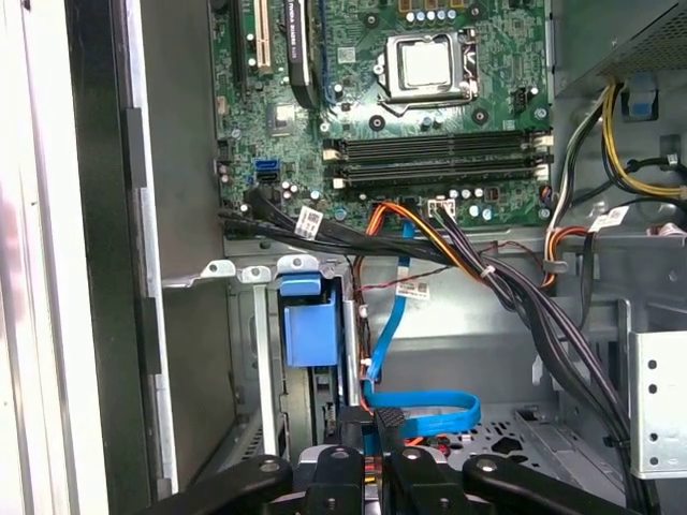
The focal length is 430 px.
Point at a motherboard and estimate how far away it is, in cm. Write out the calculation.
Pixel: (356, 104)
Edge pixels: (216, 114), (549, 114)
Apparent size = 549 - 216 = 333 px
Physical size ≈ 24.5 cm
Distance from the camera = focal length × physical size / apparent size = 430 × 24.5 / 333 = 31.6 cm
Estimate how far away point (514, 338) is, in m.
0.335
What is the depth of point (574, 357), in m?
0.252
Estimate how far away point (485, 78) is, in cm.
30.9
